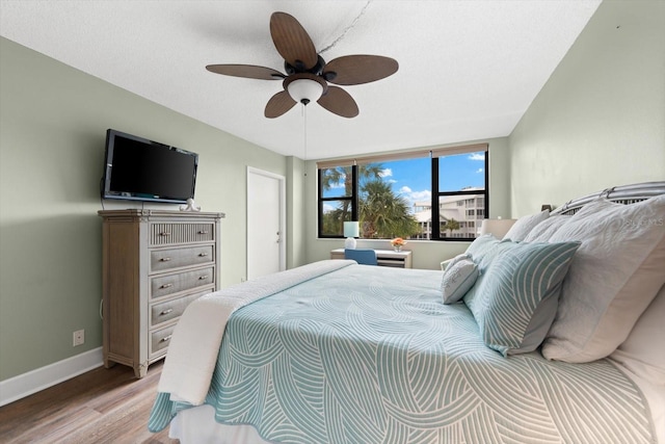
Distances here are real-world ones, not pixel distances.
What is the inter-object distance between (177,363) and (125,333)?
4.21 feet

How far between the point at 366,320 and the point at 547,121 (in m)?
2.41

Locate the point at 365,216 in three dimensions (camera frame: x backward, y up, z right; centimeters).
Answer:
(-488, 9, 58)

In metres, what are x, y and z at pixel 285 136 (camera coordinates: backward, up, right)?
(-3.80, 1.18, -0.65)

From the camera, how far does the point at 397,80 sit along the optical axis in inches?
92.0

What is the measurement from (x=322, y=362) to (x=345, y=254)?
2.89m

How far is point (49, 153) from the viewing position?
201 cm

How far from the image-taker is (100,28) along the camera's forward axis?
5.66 ft

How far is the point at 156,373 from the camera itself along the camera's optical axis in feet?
6.95

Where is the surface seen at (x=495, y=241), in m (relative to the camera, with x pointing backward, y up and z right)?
(-1.68, -0.12, 0.99)

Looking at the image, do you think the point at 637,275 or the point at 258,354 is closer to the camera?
the point at 637,275

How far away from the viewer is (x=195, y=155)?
9.55 feet

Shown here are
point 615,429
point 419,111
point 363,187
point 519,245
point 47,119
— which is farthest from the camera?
point 363,187

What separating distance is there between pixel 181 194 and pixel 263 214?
1660 mm

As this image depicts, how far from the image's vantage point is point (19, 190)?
186 centimetres

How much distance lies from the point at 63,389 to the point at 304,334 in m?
2.09

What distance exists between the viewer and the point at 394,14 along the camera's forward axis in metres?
1.61

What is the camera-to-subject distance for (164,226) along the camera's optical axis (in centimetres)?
222

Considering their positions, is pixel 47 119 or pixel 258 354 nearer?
pixel 258 354

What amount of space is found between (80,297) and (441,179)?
4494 mm

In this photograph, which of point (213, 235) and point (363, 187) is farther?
point (363, 187)

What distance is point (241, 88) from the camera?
2.46 metres

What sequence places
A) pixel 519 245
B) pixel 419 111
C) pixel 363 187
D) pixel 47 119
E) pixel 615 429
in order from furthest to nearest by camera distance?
pixel 363 187 > pixel 419 111 > pixel 47 119 > pixel 519 245 > pixel 615 429
